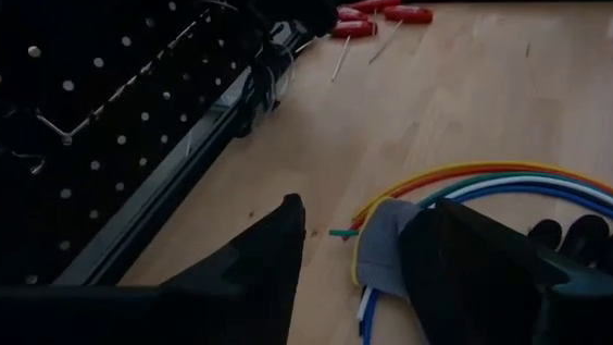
### On which side, left or right, of the fingers is the thin metal rod at (389, 38)? Reply in plain English.
Right!

### 40 inches forward along the gripper axis — would that still leave it short of the thin metal rod at (389, 38)? (yes/no)
No

